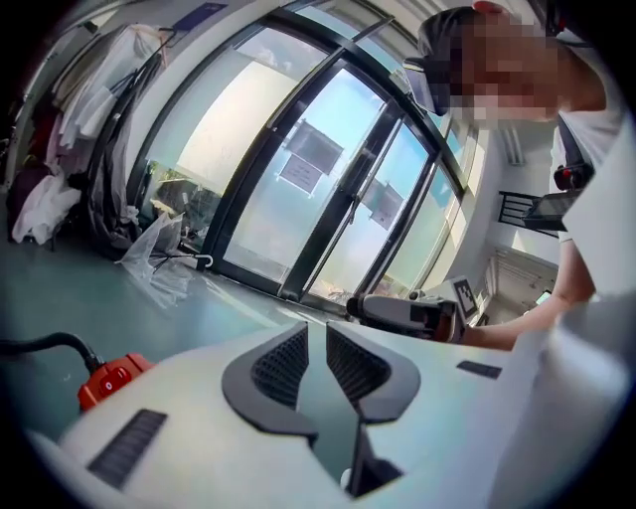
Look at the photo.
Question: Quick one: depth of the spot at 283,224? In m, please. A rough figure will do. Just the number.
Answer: 1.2

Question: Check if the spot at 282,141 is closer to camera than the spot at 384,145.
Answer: yes

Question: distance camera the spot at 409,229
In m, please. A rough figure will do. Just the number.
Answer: 1.6

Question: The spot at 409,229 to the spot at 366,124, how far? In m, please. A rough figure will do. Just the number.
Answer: 1.2

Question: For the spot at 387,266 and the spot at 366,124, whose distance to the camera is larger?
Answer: spot at 387,266

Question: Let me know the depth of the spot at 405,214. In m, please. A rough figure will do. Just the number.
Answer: 1.5

